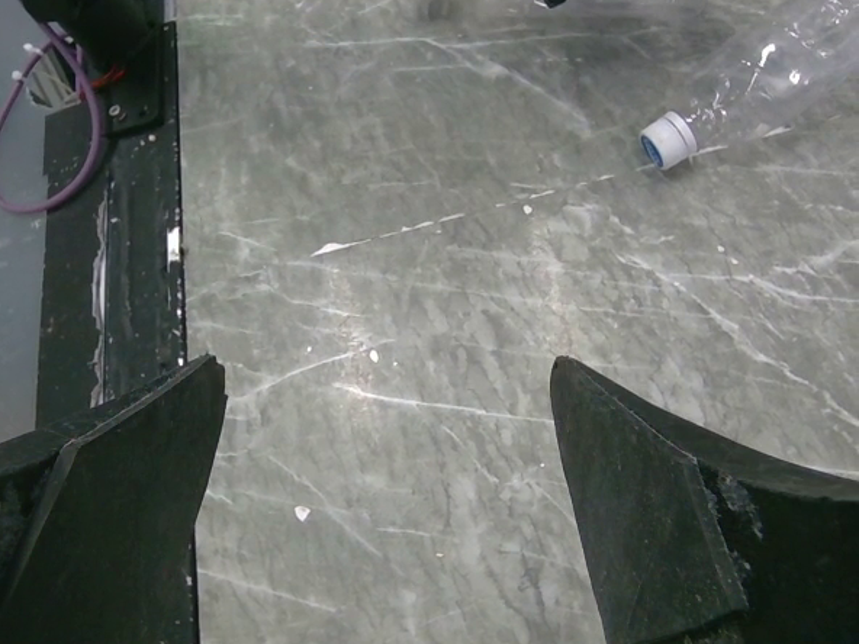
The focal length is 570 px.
If this photo were printed as a transparency, would the white cap at (666, 138) appear on the right or left when viewed face-down?
Answer: Left
Sideways bump of the bottle at (769, 73) with the gripper: leading edge is left or right, camera view?
Answer: Right
If the gripper sweeps from the far left of the camera view to the far right, does it pass the bottle at (769, 73) before or after passing its current position?
Answer: After
